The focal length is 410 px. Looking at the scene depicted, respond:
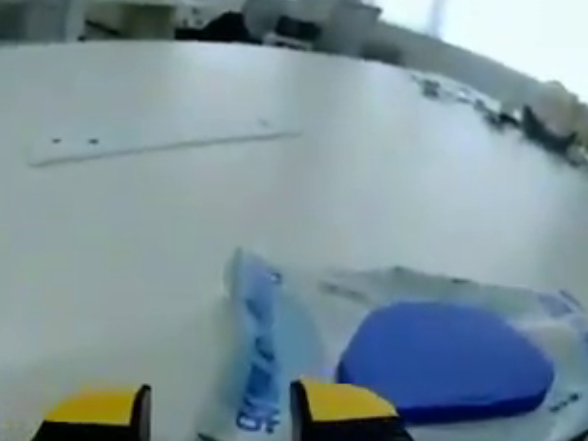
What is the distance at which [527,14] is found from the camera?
70.96 inches

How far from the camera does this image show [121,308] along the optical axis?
0.174 metres

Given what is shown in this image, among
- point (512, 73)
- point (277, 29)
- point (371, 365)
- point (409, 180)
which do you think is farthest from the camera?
point (277, 29)

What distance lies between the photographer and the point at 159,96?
45.9 cm

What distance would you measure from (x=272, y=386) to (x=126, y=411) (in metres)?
0.066

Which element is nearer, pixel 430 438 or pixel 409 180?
pixel 430 438

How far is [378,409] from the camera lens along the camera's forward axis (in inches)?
3.73

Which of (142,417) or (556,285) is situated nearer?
(142,417)

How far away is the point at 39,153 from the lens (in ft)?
0.906

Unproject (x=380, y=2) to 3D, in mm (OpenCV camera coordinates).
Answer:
(662, -1466, 2475)

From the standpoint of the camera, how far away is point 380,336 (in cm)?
17.0

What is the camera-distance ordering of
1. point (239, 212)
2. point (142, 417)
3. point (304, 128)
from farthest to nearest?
point (304, 128), point (239, 212), point (142, 417)

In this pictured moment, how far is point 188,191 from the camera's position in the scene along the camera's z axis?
0.920 feet

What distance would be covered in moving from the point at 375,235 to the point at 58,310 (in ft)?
0.705

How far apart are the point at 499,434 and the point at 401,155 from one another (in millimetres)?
383

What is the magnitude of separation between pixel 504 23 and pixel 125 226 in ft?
8.021

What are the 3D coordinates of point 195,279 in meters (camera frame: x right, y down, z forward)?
(-0.050, 0.031, 0.206)

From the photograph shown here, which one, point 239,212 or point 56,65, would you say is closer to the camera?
point 239,212

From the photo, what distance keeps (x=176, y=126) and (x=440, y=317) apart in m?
0.304

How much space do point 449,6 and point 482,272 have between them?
243.9 cm

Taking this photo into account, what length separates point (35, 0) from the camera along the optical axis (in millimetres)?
1466

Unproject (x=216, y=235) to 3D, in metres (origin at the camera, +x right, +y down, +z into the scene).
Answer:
(-0.047, 0.009, 0.245)

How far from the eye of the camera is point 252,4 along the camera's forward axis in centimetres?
266.1
